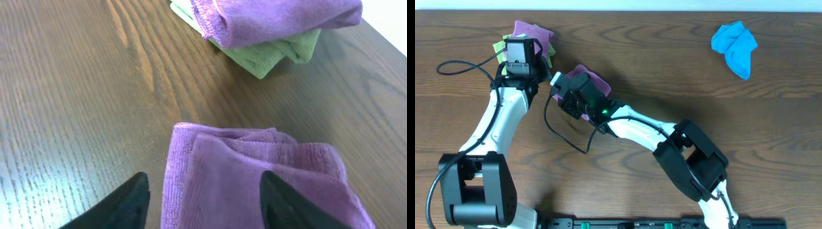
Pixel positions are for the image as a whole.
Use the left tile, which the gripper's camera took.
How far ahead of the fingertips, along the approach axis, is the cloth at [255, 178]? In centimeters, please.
~4.1 cm
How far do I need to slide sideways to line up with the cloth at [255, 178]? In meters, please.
right by 0.037 m
